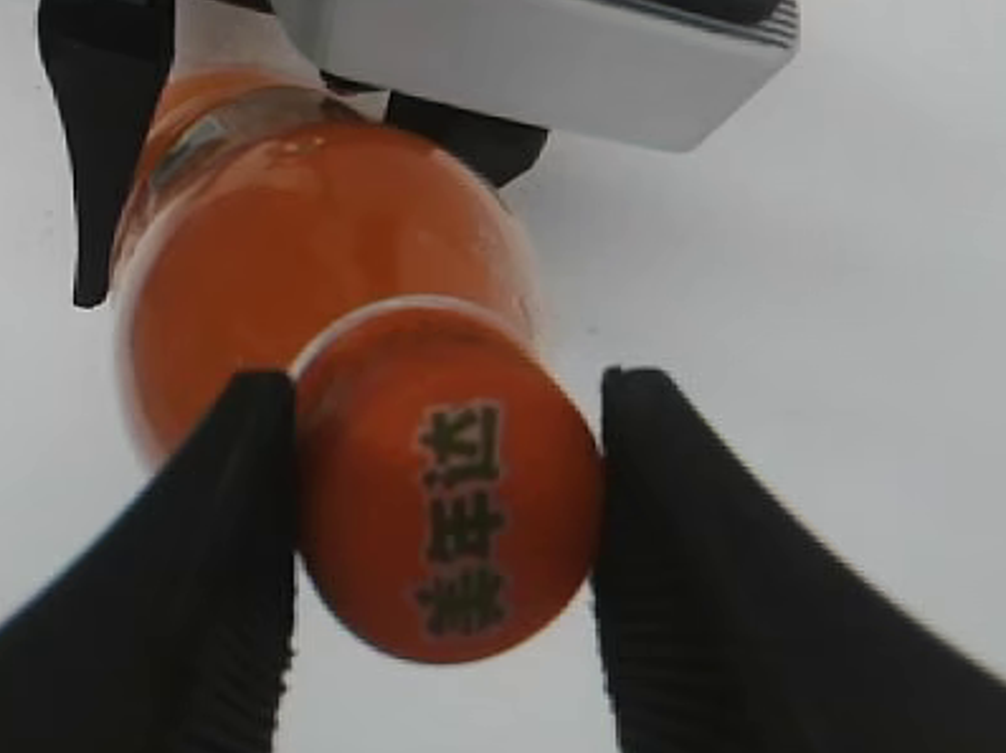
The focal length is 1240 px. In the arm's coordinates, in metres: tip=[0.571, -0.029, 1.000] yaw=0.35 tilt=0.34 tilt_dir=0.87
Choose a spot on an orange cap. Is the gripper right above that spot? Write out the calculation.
Orange cap: at (447, 510)
Going straight down, the gripper lands at: (452, 467)
Error right in the image ≈ -0.005 m
Error up in the image ≈ 0.002 m
Image right, in the arm's axes = (cos(yaw), sin(yaw)) = (cos(0.35), sin(0.35)) = (0.939, 0.343)
Image up, in the arm's axes = (-sin(yaw), cos(yaw)) = (-0.343, 0.939)
Move = error right · image right + error up · image up = -0.005 · (0.939, 0.343) + 0.002 · (-0.343, 0.939) = (-0.005, 0.000) m
Target = tip + move = (0.571, -0.029) + (-0.005, 0.000) = (0.566, -0.029) m
Distance to move = √((-0.005)² + 0.000²) = 0.005 m
Lined up (within 0.02 m)? 0.005 < 0.02, so yes
